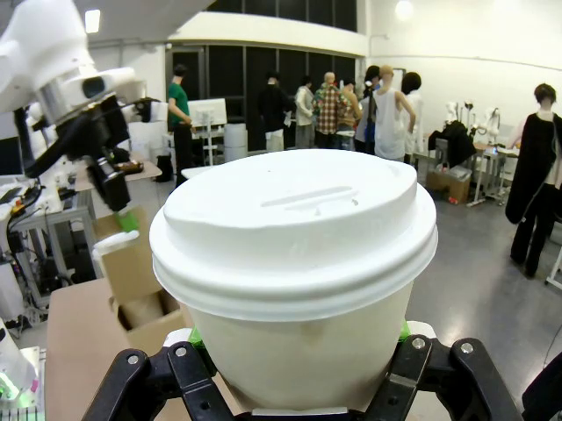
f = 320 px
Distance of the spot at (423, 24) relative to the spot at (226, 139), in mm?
~4963 mm

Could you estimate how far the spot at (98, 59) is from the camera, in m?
~4.823 m

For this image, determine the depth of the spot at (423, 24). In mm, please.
~5535 mm

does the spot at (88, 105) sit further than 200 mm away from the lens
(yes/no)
yes

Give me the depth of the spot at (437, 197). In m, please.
~4.225 m

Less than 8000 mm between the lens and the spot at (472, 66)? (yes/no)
yes

